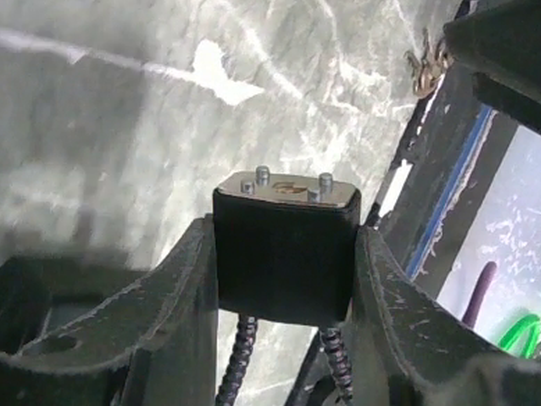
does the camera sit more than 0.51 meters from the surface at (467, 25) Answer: No.
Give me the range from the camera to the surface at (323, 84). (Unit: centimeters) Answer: 21.8 centimeters.
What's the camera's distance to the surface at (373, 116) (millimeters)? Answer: The surface at (373, 116) sits about 252 millimeters away.
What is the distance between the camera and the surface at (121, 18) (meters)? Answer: Its depth is about 0.151 meters.
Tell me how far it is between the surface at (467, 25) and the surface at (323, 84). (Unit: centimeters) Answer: It comes to 5.8 centimeters.
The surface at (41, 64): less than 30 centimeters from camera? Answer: Yes.
